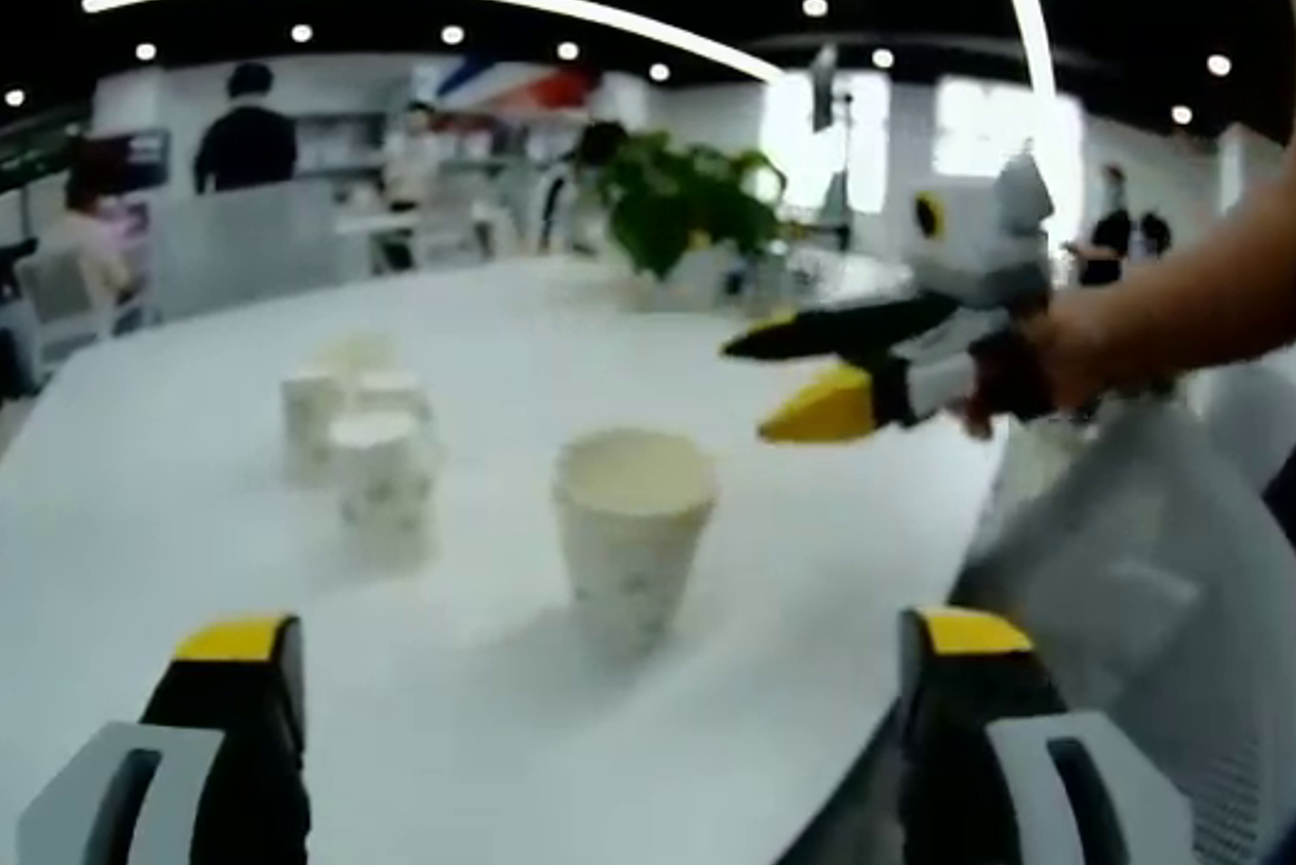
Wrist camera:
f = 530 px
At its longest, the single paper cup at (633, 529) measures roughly 8.9 centimeters.
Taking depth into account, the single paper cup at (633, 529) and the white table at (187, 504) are 35.2 centimeters apart.
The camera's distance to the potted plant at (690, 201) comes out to 76.8 centimeters.
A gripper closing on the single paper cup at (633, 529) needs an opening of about 6.1 centimeters.
